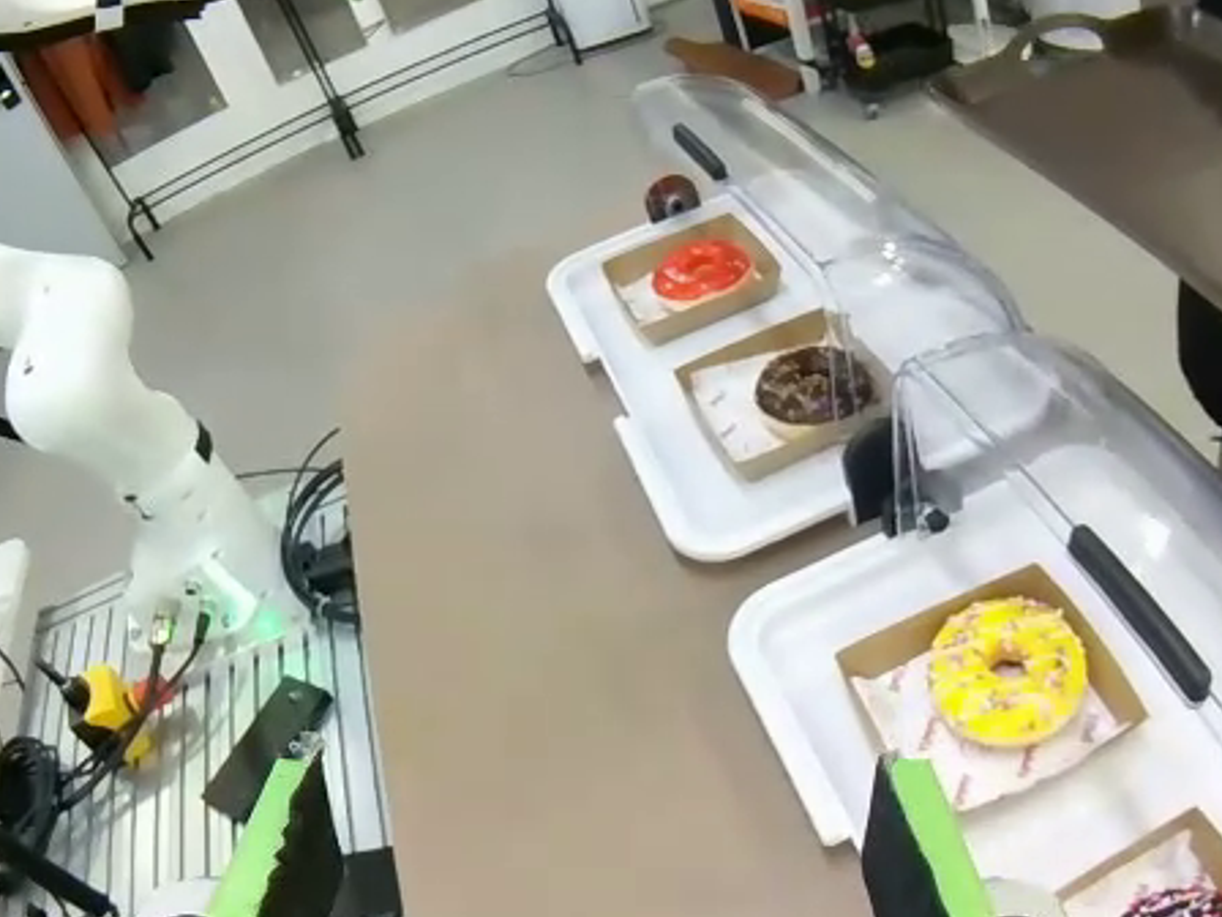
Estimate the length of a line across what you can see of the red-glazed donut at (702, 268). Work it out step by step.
Physical span ≈ 9.2 cm
Opposite edges: (652, 285), (745, 254)
Span in pixels = √((745 - 652)² + (285 - 254)²) = 98 px
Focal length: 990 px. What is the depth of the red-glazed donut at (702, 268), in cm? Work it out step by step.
Depth = focal length × physical span / span in pixels = 990 × 9.2 / 98 = 92.9 cm
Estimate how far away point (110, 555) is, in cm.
241.1
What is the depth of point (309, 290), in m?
3.162
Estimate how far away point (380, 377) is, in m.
0.998
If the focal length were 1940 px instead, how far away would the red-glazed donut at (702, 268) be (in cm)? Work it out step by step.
Depth = focal length × physical span / span in pixels = 1940 × 9.2 / 98 = 182.1 cm
